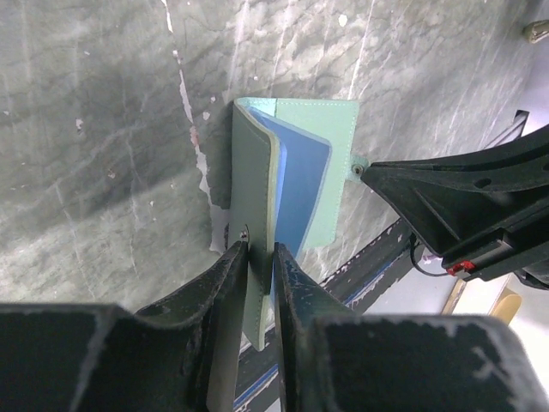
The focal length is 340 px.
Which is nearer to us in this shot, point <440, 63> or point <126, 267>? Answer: Point <126, 267>
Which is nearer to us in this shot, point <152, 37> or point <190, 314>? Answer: Point <190, 314>
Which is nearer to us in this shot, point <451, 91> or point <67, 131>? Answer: Point <67, 131>
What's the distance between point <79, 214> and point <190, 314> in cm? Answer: About 10.0 centimetres
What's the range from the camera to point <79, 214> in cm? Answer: About 14.7 centimetres
